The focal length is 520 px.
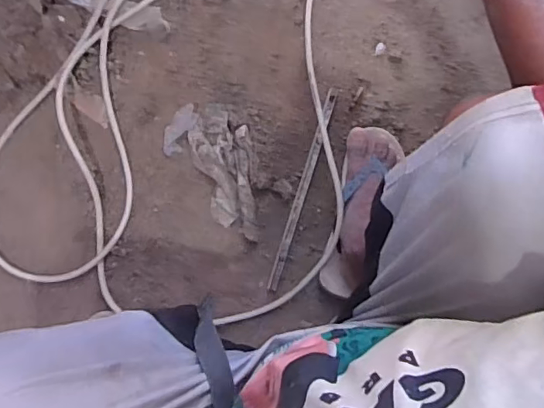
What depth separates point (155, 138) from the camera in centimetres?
78.6

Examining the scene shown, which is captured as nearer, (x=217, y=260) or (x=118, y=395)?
(x=118, y=395)

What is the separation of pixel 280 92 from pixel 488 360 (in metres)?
0.588

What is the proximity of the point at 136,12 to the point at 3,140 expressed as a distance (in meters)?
0.268

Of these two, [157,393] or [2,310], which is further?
[2,310]

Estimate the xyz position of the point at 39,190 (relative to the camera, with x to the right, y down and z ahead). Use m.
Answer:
(-0.337, -0.020, 0.780)

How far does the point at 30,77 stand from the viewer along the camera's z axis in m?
0.758

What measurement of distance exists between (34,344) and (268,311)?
1.349 ft

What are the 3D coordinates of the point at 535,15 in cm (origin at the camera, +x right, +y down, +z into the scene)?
(20.2, -14.4, 37.9)

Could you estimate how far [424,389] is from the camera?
0.879 feet

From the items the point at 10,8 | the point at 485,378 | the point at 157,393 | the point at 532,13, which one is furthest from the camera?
the point at 10,8

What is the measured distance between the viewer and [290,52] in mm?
780

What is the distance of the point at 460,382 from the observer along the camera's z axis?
0.257 metres

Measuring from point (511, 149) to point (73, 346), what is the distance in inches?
14.55

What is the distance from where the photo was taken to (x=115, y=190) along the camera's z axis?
30.82 inches

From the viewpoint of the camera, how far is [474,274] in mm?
352

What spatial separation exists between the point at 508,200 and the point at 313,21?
54.4 cm

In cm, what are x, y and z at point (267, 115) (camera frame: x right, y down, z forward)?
(-0.6, -13.6, 79.1)

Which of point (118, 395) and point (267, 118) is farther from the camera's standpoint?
point (267, 118)

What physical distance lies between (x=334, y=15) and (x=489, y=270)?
55.9 centimetres

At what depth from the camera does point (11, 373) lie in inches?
15.00

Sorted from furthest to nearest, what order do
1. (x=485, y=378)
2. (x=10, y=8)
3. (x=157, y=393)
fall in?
1. (x=10, y=8)
2. (x=157, y=393)
3. (x=485, y=378)

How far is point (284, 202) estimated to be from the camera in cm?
77.9
